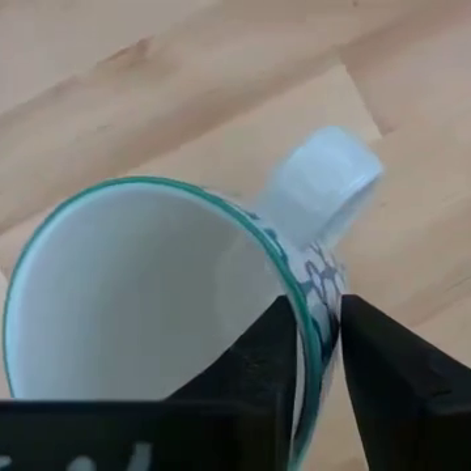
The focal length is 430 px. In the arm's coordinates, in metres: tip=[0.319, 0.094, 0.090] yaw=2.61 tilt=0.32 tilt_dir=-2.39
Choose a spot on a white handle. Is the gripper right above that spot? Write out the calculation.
White handle: pixel (315, 195)
Going straight down, the gripper lands at: (322, 310)
Offset right in the image ≈ -0.004 m
Offset up in the image ≈ 0.029 m
Image right, in the arm's axes = (cos(yaw), sin(yaw)) = (cos(2.61), sin(2.61)) = (-0.862, 0.507)
Image up, in the arm's axes = (-sin(yaw), cos(yaw)) = (-0.507, -0.862)
Move = offset right · image right + offset up · image up = -0.004 · (-0.862, 0.507) + 0.029 · (-0.507, -0.862) = (-0.011, -0.027) m
New position = tip + move = (0.319, 0.094) + (-0.011, -0.027) = (0.308, 0.067) m
Distance to move = √((-0.011)² + (-0.027)²) = 0.029 m
Lined up (within 0.02 m)? 0.029 ≥ 0.02, so no
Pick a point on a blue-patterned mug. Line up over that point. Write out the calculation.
Blue-patterned mug: pixel (132, 298)
Going straight down, the gripper lands at: (322, 310)
Offset right in the image ≈ -0.055 m
Offset up in the image ≈ -0.002 m
Image right, in the arm's axes = (cos(yaw), sin(yaw)) = (cos(2.61), sin(2.61)) = (-0.862, 0.507)
Image up, in the arm's axes = (-sin(yaw), cos(yaw)) = (-0.507, -0.862)
Move = offset right · image right + offset up · image up = -0.055 · (-0.862, 0.507) + (-0.002) · (-0.507, -0.862) = (0.048, -0.026) m
New position = tip + move = (0.319, 0.094) + (0.048, -0.026) = (0.367, 0.068) m
Distance to move = √(0.048² + (-0.026)²) = 0.055 m
Lined up to begin with (within 0.02 m)? 0.055 ≥ 0.02, so no
